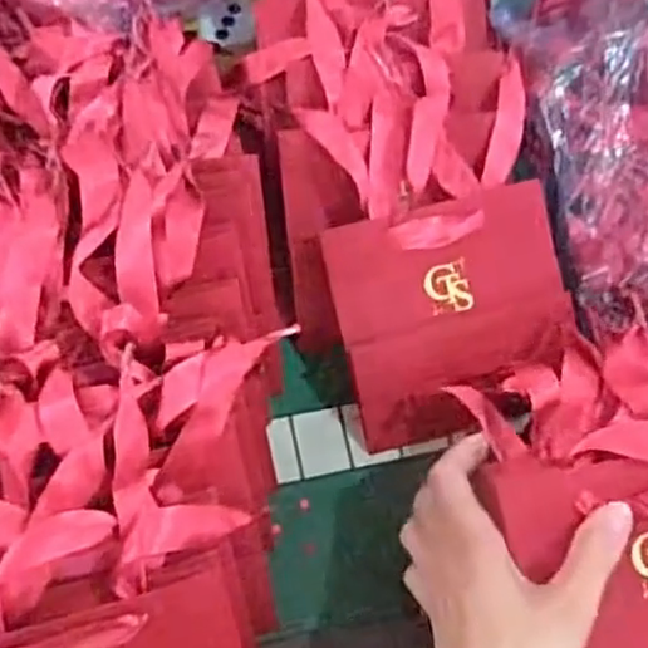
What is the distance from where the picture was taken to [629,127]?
48.9cm

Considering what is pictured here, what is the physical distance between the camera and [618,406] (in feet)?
1.385

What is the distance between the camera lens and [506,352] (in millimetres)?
499

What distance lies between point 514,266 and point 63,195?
0.261 metres

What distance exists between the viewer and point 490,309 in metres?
0.499

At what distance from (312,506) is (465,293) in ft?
0.515

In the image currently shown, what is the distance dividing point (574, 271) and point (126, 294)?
28.2cm

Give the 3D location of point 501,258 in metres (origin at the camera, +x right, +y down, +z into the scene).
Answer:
(0.107, -0.040, 0.497)

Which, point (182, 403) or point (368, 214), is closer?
point (182, 403)

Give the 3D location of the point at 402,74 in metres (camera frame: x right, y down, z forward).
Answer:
(0.049, -0.154, 0.502)

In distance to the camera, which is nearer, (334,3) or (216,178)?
(216,178)

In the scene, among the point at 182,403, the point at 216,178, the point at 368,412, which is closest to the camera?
the point at 182,403

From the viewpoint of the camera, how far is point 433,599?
1.359ft

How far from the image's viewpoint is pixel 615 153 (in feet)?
1.627

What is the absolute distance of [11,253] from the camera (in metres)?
0.401

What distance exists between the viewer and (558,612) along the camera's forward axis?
37.2 cm

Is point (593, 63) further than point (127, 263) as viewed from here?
Yes

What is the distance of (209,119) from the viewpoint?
48.7 centimetres

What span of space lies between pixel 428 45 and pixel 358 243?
140mm

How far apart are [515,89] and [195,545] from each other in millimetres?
330

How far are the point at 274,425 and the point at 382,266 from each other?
117 millimetres

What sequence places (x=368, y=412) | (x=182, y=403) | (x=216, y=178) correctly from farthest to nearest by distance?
(x=368, y=412)
(x=216, y=178)
(x=182, y=403)

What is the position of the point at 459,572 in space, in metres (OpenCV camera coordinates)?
(0.064, 0.117, 0.399)
